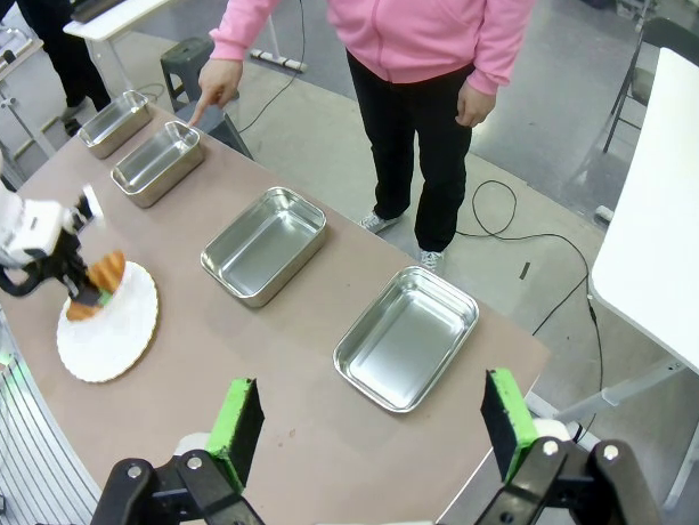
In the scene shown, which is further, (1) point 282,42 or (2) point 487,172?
(1) point 282,42

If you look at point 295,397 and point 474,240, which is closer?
point 295,397

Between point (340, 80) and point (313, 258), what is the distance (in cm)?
181.5

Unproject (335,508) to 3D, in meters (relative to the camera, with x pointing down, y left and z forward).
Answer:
(0.302, 0.016, 0.451)

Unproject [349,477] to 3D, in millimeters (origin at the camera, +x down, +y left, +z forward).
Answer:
(268, -1, 473)

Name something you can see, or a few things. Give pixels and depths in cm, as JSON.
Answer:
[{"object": "rectangular steel pans", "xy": [405, 337], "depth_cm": 57.2}]

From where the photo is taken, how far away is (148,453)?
1.736 feet

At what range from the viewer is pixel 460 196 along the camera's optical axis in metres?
1.20

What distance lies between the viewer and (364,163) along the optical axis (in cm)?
181.0

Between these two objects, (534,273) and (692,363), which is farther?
(534,273)

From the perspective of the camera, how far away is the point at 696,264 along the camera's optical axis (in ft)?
1.91

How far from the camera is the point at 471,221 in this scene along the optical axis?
166.5 centimetres

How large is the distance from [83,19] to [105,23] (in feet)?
0.82

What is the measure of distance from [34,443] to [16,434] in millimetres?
73

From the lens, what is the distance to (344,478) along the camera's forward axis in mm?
472

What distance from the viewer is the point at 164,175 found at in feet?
2.39

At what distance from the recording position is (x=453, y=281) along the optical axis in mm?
1533

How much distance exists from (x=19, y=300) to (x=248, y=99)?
1.83 meters
